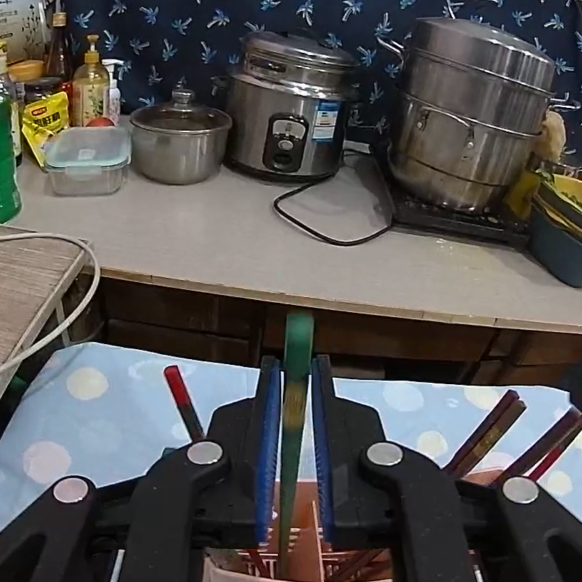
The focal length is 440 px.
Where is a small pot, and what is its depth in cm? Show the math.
Location: (177, 141)
Edge pixels: (165, 184), (188, 91)
Apparent size = √((188 − 165)² + (184 − 91)²) = 96 px
Real size ≈ 16.9 cm
Depth = focal length × real size / apparent size = 440 × 16.9 / 96 = 77.5 cm
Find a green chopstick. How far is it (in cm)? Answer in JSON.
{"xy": [296, 355], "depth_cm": 11.5}
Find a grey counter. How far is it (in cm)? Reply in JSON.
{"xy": [223, 233], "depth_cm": 64.1}
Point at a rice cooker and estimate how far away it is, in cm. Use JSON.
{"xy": [288, 112], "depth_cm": 73.2}
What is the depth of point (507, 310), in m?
0.60
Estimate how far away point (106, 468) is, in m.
0.34
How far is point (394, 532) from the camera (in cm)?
6.2
